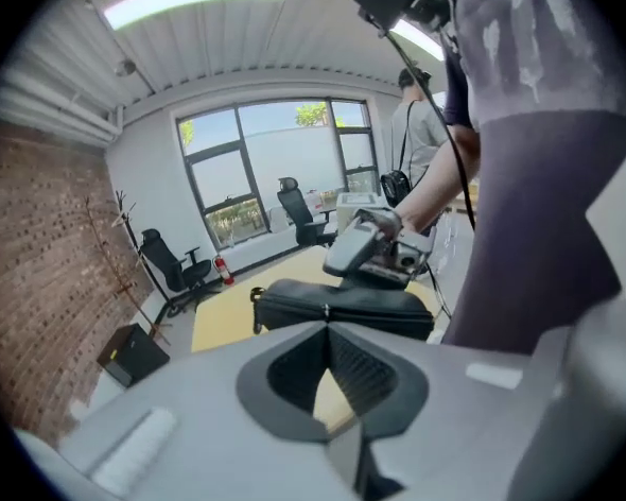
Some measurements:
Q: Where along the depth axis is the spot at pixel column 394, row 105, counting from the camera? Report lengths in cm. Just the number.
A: 237
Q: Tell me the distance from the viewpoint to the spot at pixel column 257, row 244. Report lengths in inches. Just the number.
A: 97
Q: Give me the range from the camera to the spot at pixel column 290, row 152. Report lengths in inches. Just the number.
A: 94
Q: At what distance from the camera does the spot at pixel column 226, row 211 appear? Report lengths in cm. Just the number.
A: 233
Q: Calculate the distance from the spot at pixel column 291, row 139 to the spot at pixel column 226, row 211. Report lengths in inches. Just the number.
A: 62
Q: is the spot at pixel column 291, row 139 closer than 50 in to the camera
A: No.
